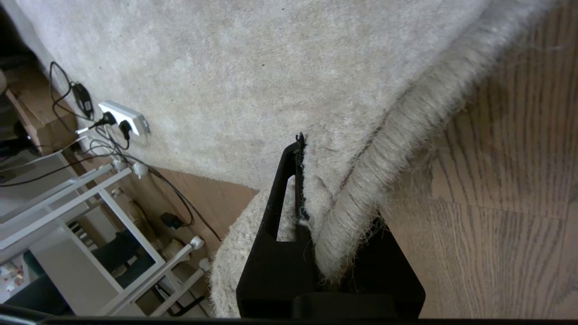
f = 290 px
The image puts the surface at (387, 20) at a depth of twenty-nine centimetres.
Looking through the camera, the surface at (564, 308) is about thirty-six centimetres away.
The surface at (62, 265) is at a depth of one hundred twenty-one centimetres.
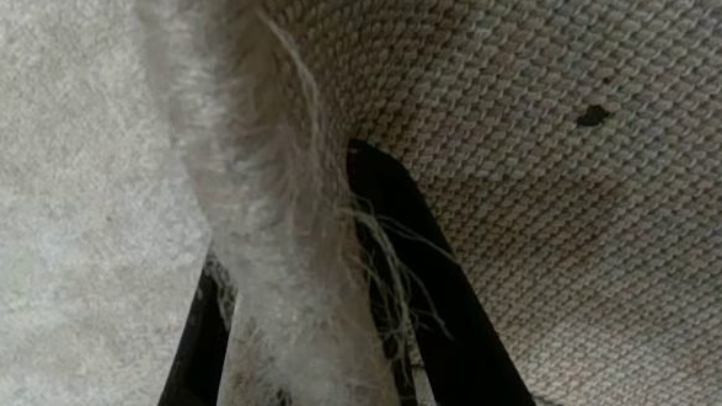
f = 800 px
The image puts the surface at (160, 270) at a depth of thirty-nine centimetres.
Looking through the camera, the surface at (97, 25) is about twenty-nine centimetres away.
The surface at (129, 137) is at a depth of thirty-three centimetres.
